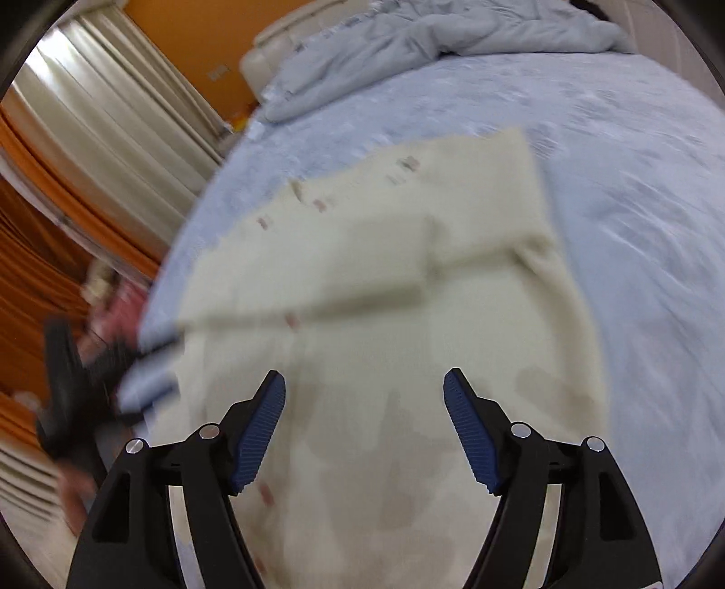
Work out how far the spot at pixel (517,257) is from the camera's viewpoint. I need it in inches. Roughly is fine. 8in
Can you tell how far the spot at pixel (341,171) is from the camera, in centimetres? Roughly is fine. 40cm
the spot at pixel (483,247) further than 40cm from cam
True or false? false
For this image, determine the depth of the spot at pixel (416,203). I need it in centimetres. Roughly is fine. 28cm
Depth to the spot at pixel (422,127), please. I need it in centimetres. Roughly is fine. 37cm
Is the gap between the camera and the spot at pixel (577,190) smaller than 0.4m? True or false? true
